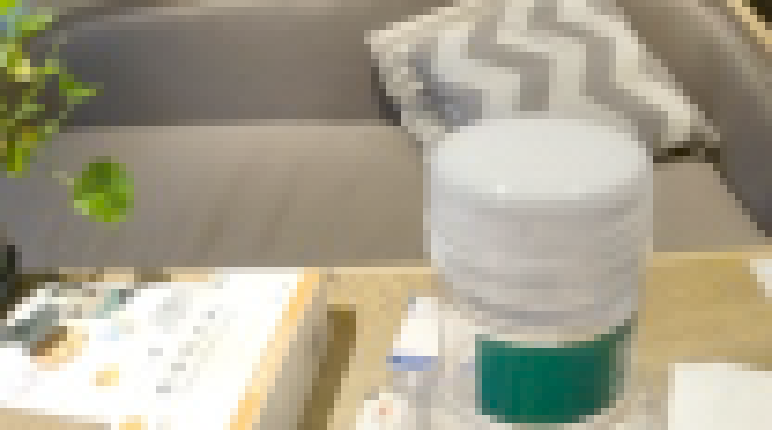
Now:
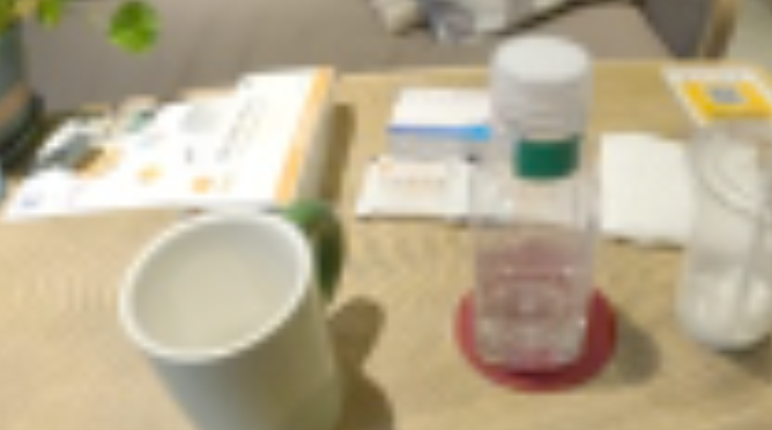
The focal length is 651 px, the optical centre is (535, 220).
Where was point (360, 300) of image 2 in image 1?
out of view
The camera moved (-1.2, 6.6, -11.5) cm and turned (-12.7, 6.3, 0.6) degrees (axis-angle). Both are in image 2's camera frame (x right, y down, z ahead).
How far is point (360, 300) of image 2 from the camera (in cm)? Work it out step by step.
Match in image 1: out of view, so can't triangulate
Depth ≈ 36.2 cm
